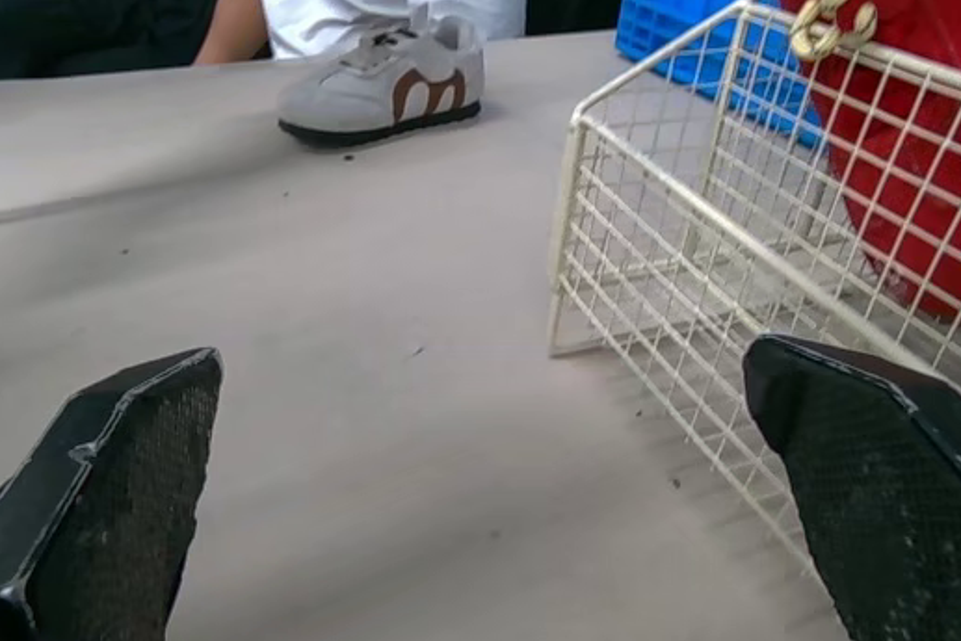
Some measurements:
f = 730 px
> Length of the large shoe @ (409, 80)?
Approximately 14.8 centimetres
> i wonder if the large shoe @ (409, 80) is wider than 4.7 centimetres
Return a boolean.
True
